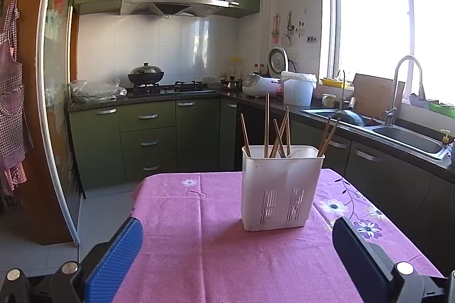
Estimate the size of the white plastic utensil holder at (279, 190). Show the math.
Physical size ≈ 13.9 cm
Opposite edges: (241, 188), (316, 188)
Size in pixels = 316 - 241 = 75 px
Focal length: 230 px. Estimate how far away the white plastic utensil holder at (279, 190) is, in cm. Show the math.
Distance from the camera = focal length × physical size / size in pixels = 230 × 13.9 / 75 = 42.6 cm
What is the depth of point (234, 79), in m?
2.232
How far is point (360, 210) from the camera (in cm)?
49.6
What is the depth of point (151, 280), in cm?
30.1
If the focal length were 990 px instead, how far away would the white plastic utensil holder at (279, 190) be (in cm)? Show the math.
Distance from the camera = focal length × physical size / size in pixels = 990 × 13.9 / 75 = 183.5 cm
